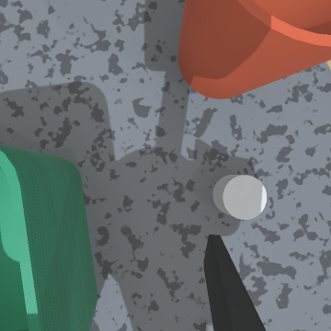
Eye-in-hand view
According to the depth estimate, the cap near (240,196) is 15 cm from the camera.
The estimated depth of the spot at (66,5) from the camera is 16 cm.
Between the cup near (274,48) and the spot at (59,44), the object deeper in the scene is the spot at (59,44).
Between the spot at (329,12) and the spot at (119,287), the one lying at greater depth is the spot at (119,287).
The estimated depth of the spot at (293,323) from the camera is 17 cm.
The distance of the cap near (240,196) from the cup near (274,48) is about 8 cm.
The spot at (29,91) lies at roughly 15 cm from the camera.
